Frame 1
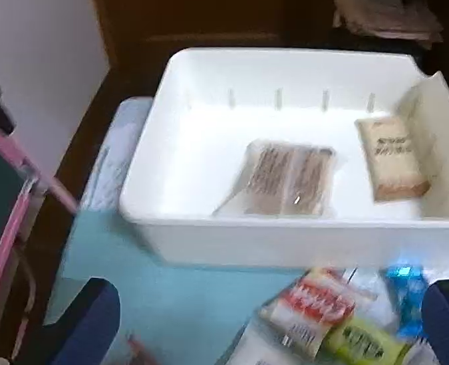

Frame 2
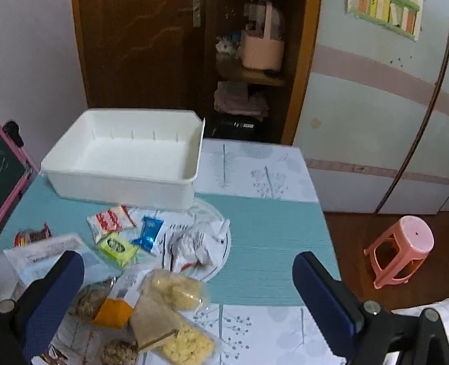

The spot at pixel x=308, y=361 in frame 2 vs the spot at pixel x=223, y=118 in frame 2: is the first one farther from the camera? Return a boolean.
false
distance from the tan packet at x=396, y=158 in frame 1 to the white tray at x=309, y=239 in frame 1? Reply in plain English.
A string stretched from the tan packet at x=396, y=158 in frame 1 to the white tray at x=309, y=239 in frame 1 would measure 17.9cm.
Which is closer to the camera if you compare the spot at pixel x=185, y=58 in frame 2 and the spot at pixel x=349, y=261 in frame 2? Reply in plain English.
For the spot at pixel x=185, y=58 in frame 2 versus the spot at pixel x=349, y=261 in frame 2, closer to the camera is the spot at pixel x=349, y=261 in frame 2.
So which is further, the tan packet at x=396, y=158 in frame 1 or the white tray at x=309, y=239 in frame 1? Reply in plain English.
From the camera's viewpoint, the farther of the tan packet at x=396, y=158 in frame 1 and the white tray at x=309, y=239 in frame 1 is the tan packet.
